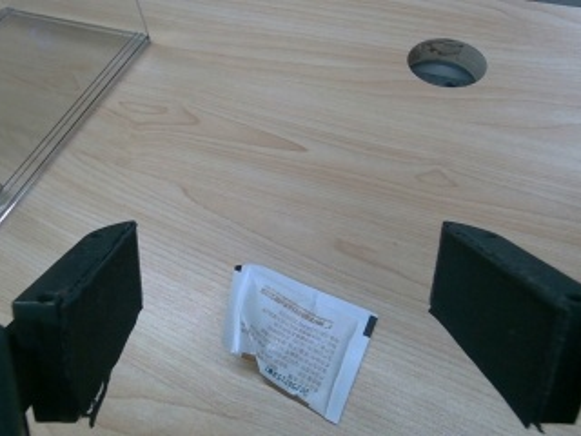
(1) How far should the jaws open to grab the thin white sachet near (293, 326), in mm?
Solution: About 61 mm across.
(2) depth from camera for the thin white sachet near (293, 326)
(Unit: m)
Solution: The depth is 0.174 m.
